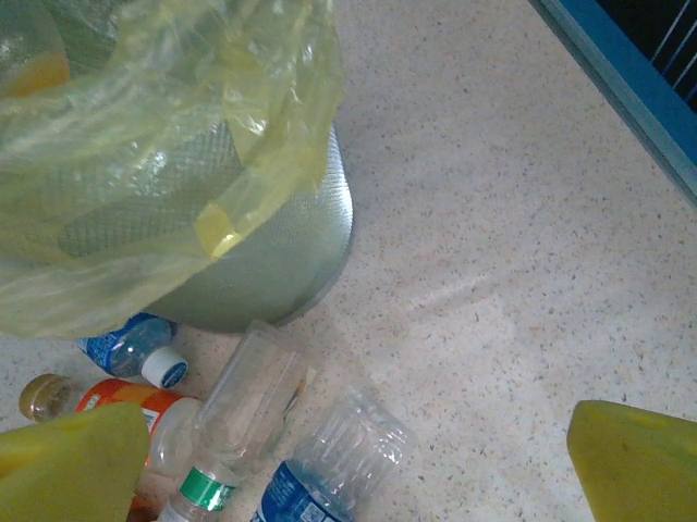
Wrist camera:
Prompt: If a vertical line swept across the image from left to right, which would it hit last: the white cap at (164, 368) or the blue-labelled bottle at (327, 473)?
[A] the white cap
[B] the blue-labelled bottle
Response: B

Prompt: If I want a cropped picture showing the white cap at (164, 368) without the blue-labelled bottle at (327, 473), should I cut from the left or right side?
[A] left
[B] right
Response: B

